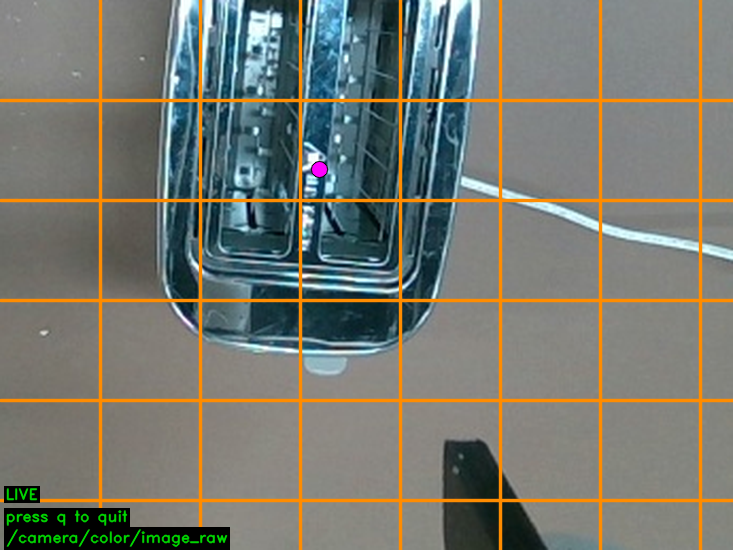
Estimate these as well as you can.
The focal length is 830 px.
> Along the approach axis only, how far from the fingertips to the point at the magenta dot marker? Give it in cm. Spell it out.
twenty-six centimetres
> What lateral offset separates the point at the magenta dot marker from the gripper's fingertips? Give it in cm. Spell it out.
right by five centimetres
